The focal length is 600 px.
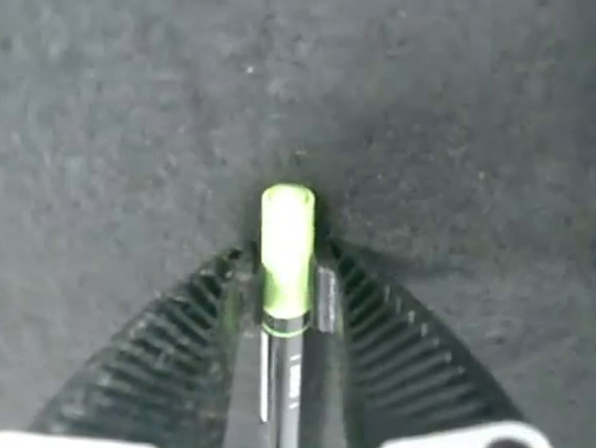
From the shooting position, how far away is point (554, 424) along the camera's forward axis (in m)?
0.14

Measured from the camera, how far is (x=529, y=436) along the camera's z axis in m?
0.08

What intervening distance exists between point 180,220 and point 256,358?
0.125 ft

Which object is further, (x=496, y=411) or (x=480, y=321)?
(x=480, y=321)

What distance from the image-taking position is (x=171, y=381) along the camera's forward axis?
9.3 centimetres

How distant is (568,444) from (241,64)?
116mm

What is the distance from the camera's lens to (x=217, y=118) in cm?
10.6

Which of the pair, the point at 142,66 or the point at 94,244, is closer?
the point at 142,66

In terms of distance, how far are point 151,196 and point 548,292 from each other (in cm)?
8.1

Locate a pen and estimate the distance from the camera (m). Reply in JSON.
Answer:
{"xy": [289, 222], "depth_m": 0.112}

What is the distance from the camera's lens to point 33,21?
100mm

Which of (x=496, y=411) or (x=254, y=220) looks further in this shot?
(x=254, y=220)

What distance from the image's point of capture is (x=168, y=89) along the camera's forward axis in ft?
0.34

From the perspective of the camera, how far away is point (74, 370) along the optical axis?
0.485 ft

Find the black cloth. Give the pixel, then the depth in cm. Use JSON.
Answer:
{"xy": [507, 69], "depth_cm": 9.3}

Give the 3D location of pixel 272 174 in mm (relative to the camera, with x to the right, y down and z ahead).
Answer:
(-5, -9, 110)

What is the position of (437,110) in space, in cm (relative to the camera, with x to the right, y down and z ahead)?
(2.4, -1.9, 9.9)

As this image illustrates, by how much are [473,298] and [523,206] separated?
0.02 metres

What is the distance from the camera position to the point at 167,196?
4.59 inches
